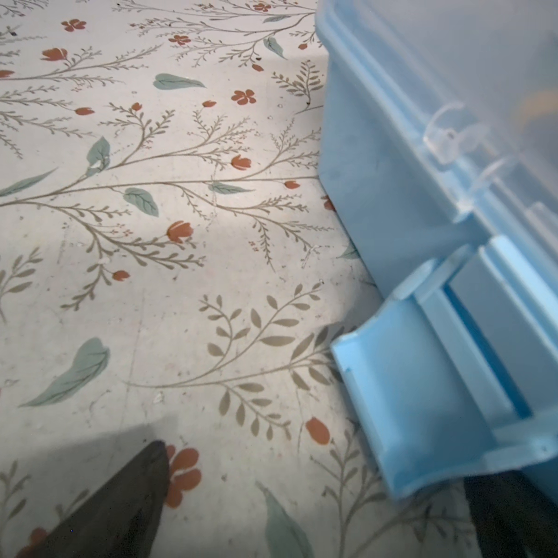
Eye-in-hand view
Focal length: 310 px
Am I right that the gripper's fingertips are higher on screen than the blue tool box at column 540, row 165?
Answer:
No.
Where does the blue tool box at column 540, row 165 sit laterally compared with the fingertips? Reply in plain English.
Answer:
The off-center distance of the blue tool box at column 540, row 165 from the gripper centerline is 5 centimetres to the right.
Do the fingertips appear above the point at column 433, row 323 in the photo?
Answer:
No.
